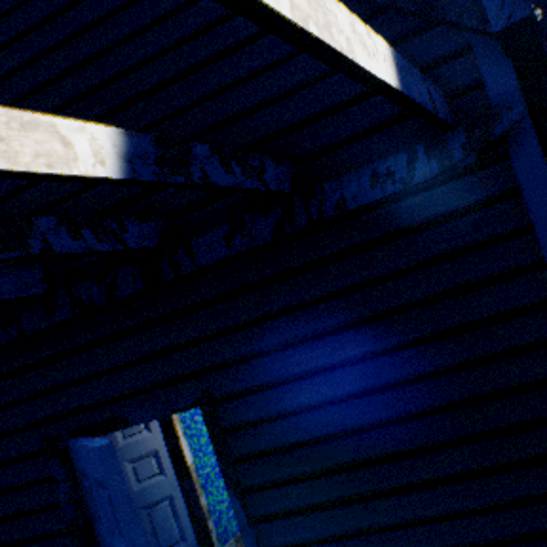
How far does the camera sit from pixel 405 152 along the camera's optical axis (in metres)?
2.67

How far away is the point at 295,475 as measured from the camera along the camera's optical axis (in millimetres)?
3161

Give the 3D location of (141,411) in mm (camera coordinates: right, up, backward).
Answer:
(-694, -761, -3573)

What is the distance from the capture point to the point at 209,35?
3.16 m

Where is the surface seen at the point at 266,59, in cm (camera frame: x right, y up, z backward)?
(-1, 105, -302)

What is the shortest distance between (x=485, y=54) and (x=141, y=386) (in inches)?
98.6

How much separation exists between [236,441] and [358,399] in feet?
2.45

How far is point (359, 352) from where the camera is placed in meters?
2.92

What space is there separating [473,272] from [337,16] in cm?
151

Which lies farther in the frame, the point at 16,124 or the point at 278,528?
the point at 278,528

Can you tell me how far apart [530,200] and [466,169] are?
32cm

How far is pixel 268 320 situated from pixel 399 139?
112 centimetres

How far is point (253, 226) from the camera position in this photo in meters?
3.08

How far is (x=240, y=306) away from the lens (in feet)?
10.6

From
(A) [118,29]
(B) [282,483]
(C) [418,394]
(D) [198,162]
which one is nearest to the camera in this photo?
(D) [198,162]

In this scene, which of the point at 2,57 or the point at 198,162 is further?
the point at 2,57

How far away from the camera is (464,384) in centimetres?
269

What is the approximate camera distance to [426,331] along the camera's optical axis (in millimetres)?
2750

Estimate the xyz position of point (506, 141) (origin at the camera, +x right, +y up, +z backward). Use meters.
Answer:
(0.99, 0.56, -2.45)

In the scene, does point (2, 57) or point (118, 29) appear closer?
point (118, 29)

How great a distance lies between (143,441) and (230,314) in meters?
4.66

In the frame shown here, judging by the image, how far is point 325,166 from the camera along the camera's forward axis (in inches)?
115

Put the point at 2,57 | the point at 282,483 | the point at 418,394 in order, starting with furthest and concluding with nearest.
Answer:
the point at 2,57 > the point at 282,483 > the point at 418,394
